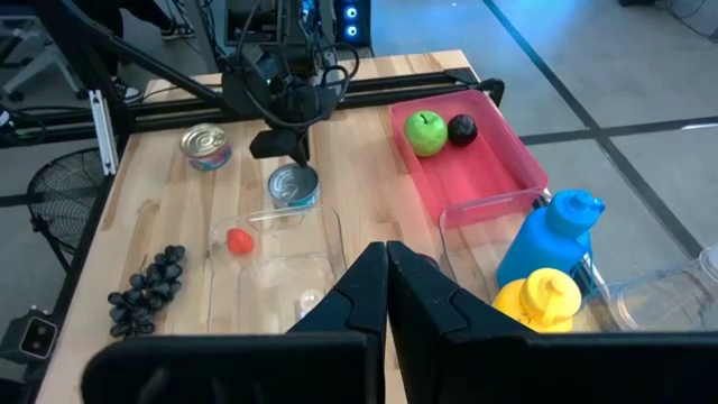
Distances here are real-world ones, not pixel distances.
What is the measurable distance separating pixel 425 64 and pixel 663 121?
1978 mm

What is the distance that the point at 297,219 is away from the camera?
0.60 meters

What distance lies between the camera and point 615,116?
6.870ft

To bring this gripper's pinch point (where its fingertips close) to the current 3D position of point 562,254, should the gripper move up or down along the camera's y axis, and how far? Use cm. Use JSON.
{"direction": "down", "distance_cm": 4.3}

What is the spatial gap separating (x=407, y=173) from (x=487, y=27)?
2.63 meters

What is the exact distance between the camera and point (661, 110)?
2.12 m

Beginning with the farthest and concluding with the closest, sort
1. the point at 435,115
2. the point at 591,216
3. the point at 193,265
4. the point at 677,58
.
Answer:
the point at 677,58
the point at 435,115
the point at 193,265
the point at 591,216

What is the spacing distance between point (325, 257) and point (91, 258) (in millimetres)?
364

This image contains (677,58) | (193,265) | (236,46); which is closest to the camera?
(236,46)

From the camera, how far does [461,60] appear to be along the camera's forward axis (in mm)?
887

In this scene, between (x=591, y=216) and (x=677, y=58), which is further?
(x=677, y=58)

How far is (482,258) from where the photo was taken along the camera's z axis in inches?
21.81

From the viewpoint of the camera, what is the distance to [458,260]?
1.812 feet

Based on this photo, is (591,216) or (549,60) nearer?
(591,216)

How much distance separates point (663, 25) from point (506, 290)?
11.585 feet

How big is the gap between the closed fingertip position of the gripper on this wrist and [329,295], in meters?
0.04

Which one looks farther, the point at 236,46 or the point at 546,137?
the point at 546,137

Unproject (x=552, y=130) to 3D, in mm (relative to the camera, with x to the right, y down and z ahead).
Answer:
(1086, -379, 2021)

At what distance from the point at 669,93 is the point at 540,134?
3.183ft

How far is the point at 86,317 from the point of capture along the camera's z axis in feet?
1.65

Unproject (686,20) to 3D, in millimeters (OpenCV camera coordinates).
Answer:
(2563, -1387, 2822)

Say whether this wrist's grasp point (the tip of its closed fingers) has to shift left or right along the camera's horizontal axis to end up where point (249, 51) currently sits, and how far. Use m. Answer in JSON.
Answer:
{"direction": "left", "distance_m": 0.143}

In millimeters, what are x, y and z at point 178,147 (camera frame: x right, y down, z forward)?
(-350, -101, 716)

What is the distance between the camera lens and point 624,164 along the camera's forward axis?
1849 millimetres

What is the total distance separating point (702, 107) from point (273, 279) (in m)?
2.77

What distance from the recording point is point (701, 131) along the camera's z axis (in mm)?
1997

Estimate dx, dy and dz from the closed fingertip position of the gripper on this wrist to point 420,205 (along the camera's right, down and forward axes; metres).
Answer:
(0.096, -0.007, 0.509)
